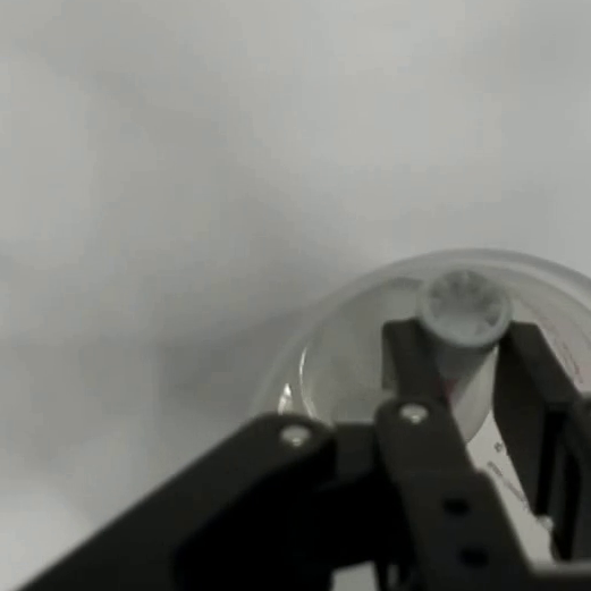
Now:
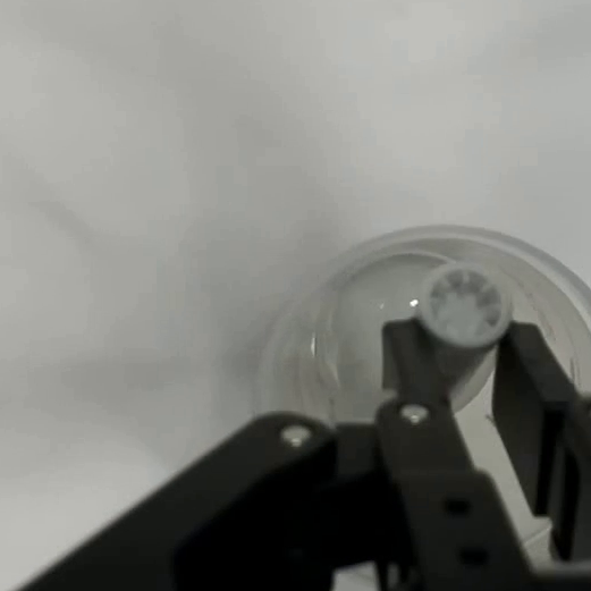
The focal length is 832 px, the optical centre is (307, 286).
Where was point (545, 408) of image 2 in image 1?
on the gripper
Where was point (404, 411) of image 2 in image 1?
on the gripper
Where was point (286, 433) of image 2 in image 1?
on the gripper
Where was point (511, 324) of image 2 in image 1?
on the gripper
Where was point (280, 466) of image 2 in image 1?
on the gripper
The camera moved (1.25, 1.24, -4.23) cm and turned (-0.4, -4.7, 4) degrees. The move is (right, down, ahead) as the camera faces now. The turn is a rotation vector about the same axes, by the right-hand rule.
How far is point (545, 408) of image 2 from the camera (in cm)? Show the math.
In image 1: it moves with the camera, so can't triangulate
Depth ≈ 13.3 cm
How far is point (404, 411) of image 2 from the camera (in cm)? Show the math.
In image 1: it moves with the camera, so can't triangulate
Depth ≈ 12.8 cm
